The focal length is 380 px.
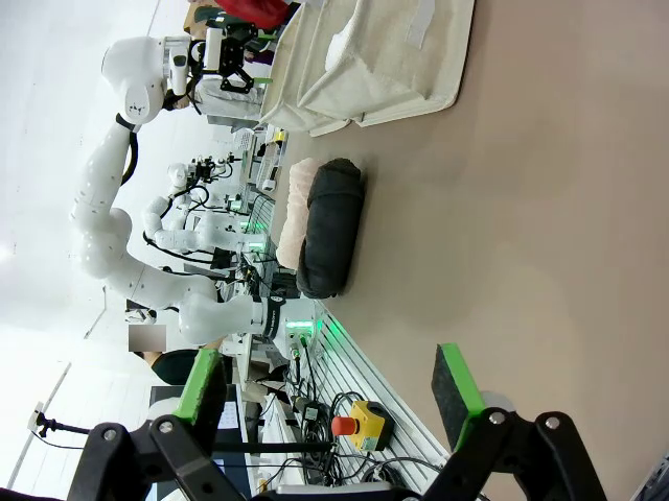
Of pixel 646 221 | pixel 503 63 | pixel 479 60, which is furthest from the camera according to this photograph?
pixel 479 60

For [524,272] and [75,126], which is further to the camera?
[75,126]

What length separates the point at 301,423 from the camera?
1029mm

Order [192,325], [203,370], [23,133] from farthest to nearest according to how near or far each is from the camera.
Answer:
[23,133], [192,325], [203,370]

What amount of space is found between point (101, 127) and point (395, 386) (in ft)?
16.67

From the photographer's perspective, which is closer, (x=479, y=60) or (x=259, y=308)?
(x=479, y=60)

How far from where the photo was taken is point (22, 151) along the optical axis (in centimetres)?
360.4

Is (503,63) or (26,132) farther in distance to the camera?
(26,132)

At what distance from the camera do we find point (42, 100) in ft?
11.81

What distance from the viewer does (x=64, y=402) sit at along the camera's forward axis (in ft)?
9.92

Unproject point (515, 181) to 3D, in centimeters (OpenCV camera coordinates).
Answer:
(14.9, -6.4, 28.3)

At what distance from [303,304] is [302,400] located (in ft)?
0.94

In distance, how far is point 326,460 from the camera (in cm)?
88.5

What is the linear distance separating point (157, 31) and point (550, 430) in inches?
222.15

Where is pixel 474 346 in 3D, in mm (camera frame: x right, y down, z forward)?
(120, 76, 307)

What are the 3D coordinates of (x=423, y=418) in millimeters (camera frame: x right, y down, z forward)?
(89, 161, 352)

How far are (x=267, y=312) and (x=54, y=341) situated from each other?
4.58 m

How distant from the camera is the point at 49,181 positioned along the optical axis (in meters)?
3.84

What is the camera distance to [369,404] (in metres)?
0.71

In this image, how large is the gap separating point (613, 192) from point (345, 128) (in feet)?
1.85

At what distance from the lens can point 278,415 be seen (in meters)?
1.28

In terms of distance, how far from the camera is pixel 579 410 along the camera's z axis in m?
0.20

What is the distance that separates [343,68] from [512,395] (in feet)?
1.12
